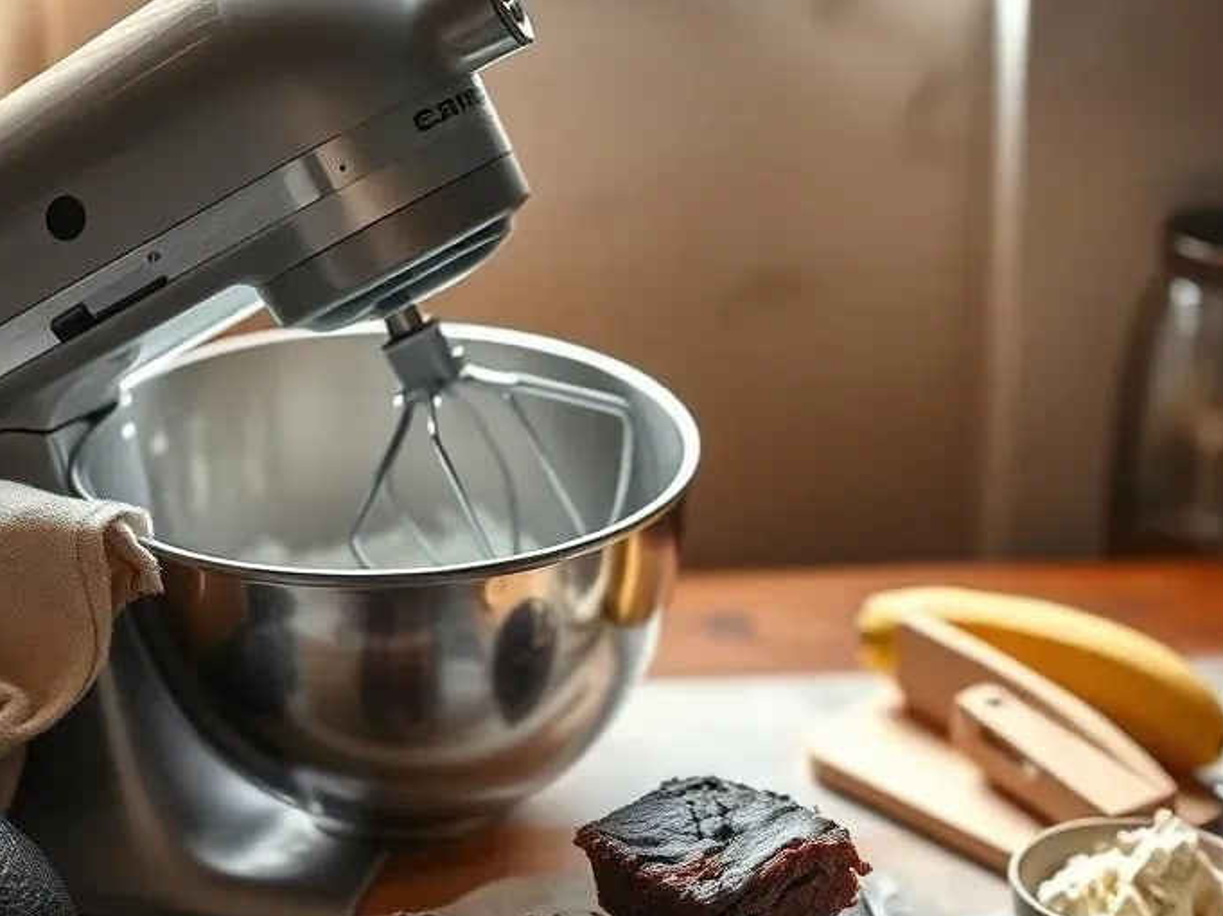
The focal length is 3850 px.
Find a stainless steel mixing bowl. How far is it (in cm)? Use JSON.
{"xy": [360, 634], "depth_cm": 142.4}
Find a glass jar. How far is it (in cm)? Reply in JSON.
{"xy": [1220, 394], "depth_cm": 174.2}
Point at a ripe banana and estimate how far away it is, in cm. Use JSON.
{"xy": [1074, 663], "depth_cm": 161.0}
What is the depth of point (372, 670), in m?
1.432
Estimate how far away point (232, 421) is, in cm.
157.9
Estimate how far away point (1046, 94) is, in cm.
172.7
